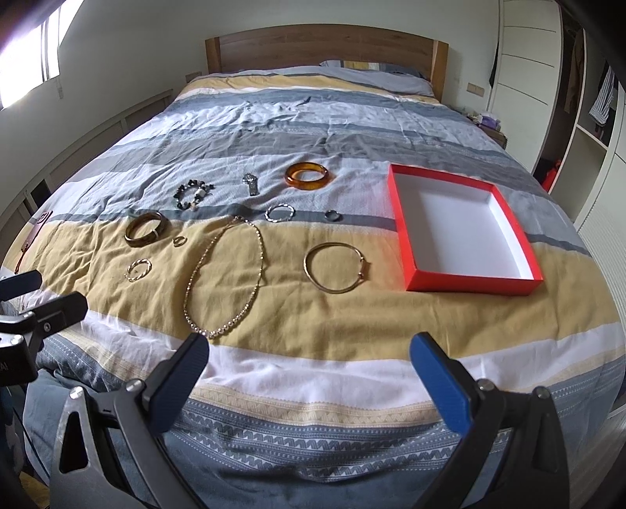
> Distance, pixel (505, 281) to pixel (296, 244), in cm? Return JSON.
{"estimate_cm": 25.7}
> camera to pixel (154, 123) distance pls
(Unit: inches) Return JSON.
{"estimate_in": 32.2}
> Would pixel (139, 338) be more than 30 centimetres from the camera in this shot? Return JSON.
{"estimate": false}
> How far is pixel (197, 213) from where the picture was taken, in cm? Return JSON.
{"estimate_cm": 32.6}
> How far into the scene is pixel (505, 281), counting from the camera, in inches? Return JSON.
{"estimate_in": 8.2}
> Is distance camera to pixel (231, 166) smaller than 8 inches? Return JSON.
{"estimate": false}
